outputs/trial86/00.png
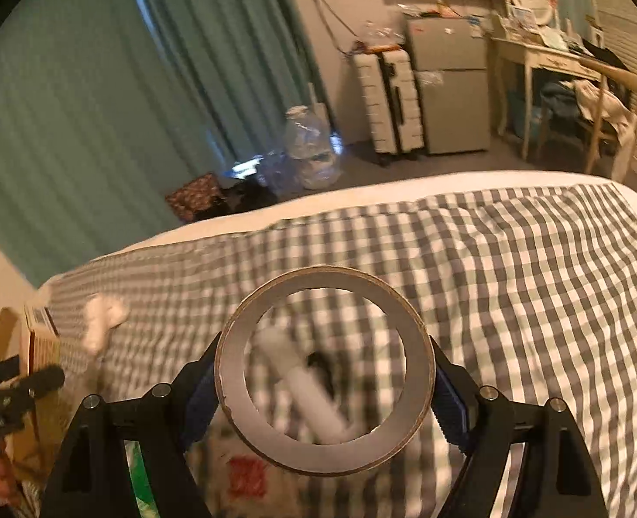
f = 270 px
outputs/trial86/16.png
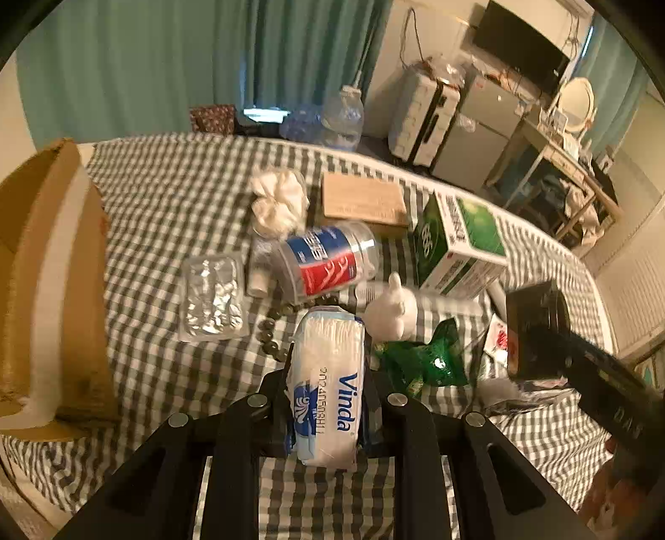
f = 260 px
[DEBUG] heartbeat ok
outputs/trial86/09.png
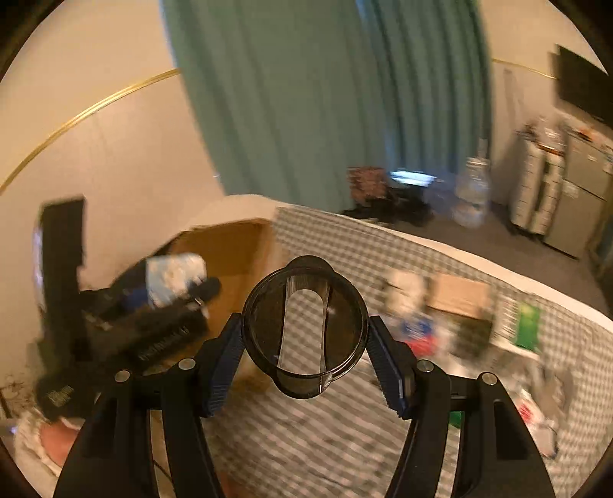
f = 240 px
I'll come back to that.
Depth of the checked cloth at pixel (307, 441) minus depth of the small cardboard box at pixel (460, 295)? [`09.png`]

-0.071 metres

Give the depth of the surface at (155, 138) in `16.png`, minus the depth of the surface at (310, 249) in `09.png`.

-0.225 metres

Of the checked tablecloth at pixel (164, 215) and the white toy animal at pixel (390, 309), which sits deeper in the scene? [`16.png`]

the checked tablecloth

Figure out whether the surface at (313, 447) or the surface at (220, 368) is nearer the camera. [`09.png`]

the surface at (220, 368)

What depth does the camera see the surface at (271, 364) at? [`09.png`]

0.101 metres

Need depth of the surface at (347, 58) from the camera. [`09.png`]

1.147 metres

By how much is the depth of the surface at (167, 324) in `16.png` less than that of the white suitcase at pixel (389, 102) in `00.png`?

0.947 metres

